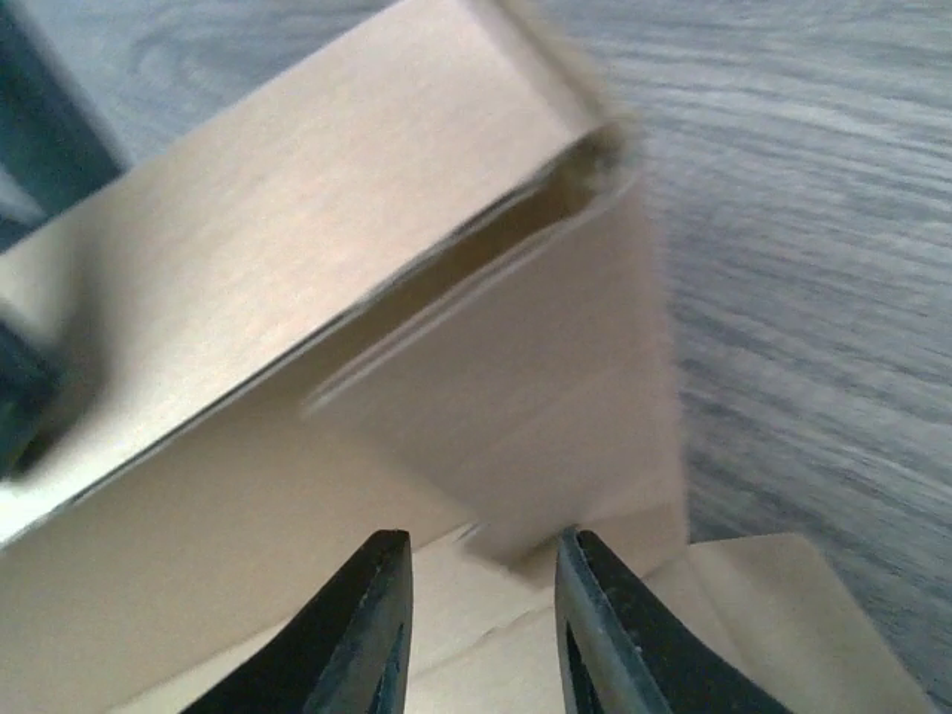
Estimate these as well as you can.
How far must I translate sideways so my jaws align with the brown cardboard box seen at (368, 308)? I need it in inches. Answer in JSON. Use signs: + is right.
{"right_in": -0.4}

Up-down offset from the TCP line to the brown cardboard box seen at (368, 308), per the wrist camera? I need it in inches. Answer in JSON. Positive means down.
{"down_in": -2.1}

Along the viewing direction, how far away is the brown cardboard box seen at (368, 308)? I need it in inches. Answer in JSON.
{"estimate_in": 2.0}

